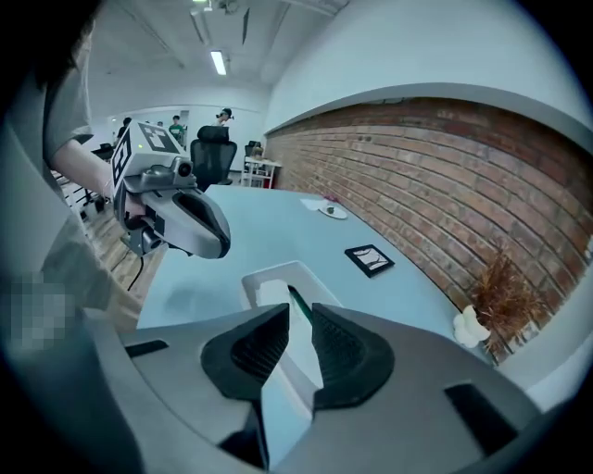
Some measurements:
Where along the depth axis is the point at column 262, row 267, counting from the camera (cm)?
Maybe 30.7 centimeters.
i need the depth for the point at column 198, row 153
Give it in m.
Roughly 1.105 meters.
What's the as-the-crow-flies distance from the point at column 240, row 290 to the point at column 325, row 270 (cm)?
They're about 20.6 centimeters apart.
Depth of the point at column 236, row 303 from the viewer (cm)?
Close to 22.2 centimeters.
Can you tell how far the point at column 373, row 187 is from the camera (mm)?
It's roughly 663 millimeters from the lens.
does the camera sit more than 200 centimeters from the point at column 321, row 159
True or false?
false
